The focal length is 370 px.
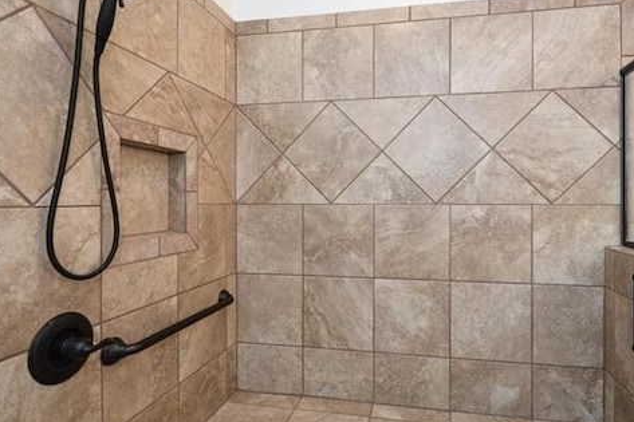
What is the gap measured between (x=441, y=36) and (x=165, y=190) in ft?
4.10

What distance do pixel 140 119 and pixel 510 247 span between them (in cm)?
140

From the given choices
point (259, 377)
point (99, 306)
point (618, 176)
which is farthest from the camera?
point (259, 377)

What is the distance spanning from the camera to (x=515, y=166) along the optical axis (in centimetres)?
141

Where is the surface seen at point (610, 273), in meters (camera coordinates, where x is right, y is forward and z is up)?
(1.10, 1.28, -0.24)

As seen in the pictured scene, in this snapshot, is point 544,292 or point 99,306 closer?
point 99,306

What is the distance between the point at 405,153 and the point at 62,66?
1.14 metres

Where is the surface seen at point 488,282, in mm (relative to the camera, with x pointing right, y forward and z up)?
(706, 1451, -290)

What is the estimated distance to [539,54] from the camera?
1.38 meters

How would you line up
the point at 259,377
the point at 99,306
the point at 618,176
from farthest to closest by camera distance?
the point at 259,377 > the point at 618,176 > the point at 99,306

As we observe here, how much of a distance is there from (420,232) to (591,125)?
0.79 m

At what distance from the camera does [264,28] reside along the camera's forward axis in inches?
67.5

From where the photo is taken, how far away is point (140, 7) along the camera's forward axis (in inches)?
47.6

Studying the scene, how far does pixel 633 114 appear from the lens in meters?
1.24

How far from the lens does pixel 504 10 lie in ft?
4.64

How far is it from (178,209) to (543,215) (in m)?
1.40

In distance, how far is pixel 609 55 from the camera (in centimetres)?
131

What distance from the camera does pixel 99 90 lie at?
3.42 feet

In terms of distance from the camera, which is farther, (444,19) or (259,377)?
(259,377)

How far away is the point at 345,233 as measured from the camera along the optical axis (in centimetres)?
162

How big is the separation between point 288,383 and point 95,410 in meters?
0.81

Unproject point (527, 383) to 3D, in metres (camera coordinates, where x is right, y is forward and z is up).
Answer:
(0.85, 1.42, -0.70)

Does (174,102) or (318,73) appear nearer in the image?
(174,102)
